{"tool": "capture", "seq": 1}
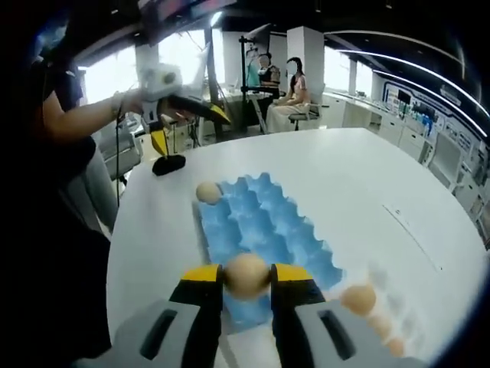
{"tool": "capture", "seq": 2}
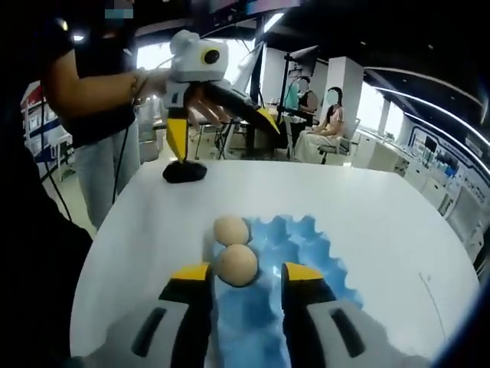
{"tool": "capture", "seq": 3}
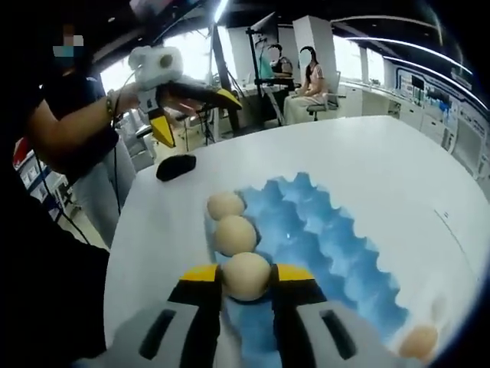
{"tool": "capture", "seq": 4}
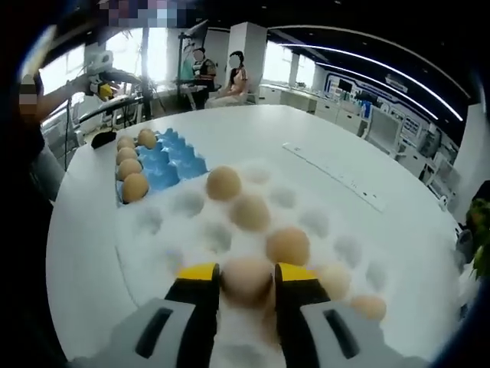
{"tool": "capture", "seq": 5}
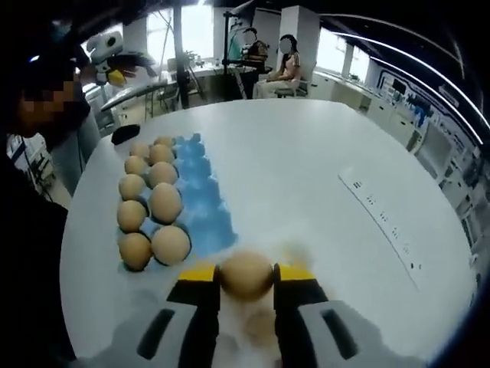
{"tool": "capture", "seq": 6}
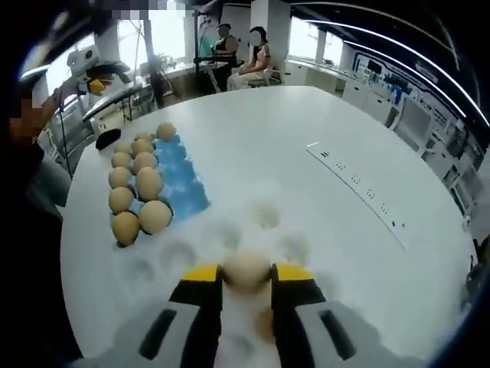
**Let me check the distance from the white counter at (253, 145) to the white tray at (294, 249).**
22.0 cm

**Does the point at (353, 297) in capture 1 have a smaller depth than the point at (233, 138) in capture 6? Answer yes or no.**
Yes

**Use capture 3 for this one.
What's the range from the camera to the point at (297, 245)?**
14.5 cm

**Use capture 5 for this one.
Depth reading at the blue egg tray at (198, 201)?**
19.8 cm

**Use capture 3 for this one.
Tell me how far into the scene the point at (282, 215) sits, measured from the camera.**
17.8 cm

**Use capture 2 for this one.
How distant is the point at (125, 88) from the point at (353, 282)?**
50.4 cm

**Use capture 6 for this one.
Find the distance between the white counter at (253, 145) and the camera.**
31.1 cm

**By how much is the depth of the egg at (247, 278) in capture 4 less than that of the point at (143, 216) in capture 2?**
13.0 cm

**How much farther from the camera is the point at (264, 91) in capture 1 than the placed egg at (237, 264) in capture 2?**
175.0 cm

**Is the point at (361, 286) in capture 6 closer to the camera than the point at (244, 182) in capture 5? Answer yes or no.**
Yes

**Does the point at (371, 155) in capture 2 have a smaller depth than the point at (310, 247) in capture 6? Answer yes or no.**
No

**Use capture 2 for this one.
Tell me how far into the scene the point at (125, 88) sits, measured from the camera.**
20.1 cm

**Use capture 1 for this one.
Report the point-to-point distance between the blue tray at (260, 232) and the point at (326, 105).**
335.8 cm

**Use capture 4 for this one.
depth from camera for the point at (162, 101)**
168.2 cm

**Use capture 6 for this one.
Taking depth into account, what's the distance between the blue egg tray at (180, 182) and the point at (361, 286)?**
28.8 cm

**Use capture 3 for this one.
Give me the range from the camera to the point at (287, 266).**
10.3 cm

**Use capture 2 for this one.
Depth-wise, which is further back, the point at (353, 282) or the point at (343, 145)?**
The point at (343, 145)

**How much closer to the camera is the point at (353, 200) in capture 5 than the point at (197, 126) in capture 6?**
12.3 cm

